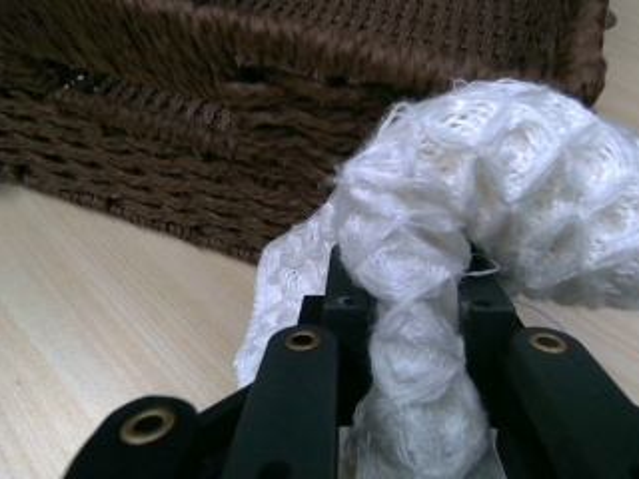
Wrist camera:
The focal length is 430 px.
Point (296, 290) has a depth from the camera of 4.5 inches.
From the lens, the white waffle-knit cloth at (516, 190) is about 2.9 inches away.
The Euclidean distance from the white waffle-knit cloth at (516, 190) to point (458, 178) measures 0.4 inches.
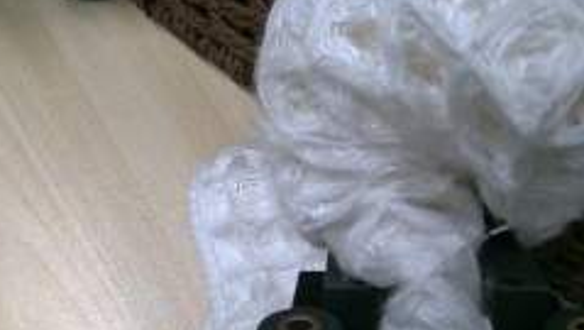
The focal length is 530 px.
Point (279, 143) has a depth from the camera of 3.5 inches.
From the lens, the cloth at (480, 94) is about 2.6 inches away.
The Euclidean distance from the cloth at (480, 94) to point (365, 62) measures 0.7 inches.
